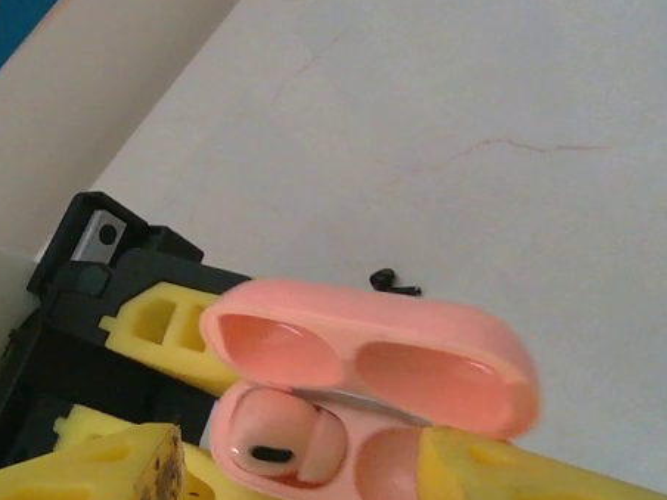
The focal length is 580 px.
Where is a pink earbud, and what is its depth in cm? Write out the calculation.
Pixel: (282, 435)
Endpoints: (232, 425), (346, 448)
Size in pixels = √((346 - 232)² + (448 - 425)²) = 116 px
Actual size ≈ 2.1 cm
Depth = focal length × actual size / size in pixels = 580 × 2.1 / 116 = 10.5 cm
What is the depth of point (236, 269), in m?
0.43
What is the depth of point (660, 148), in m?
0.30
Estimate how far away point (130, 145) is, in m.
0.63
